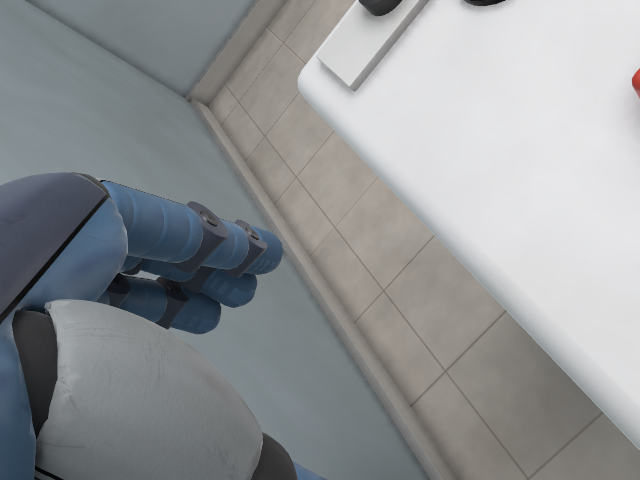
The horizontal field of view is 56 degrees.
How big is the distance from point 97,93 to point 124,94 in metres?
0.191

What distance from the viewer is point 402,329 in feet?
5.123

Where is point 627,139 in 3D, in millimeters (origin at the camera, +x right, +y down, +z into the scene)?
(231, -76, 452)

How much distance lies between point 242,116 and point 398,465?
5.217 ft

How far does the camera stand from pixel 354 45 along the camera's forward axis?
0.688 metres

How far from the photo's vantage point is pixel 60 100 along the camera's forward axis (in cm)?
157.7

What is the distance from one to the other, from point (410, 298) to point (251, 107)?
1179 millimetres

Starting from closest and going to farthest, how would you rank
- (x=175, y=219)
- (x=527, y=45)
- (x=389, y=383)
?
1. (x=175, y=219)
2. (x=527, y=45)
3. (x=389, y=383)

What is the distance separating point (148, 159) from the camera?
5.496 feet

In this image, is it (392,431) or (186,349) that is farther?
(392,431)

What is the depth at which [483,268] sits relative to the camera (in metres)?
0.499

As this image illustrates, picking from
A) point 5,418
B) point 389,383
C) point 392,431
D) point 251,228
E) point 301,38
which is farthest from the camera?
point 301,38

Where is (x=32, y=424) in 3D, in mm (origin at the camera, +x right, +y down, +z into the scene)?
(-34, 22, 71)

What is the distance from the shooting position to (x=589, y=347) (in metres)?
0.420

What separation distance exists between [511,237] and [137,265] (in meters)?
0.384

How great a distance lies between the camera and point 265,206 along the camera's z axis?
2.002 meters

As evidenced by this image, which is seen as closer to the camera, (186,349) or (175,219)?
(186,349)

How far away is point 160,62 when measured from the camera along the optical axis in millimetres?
2440

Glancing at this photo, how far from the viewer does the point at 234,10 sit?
8.015 ft

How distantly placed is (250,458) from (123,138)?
170.3 cm

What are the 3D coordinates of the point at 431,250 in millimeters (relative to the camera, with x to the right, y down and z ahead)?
(294, 28, 1585)

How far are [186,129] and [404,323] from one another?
3.724 ft

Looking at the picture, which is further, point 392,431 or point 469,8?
point 392,431
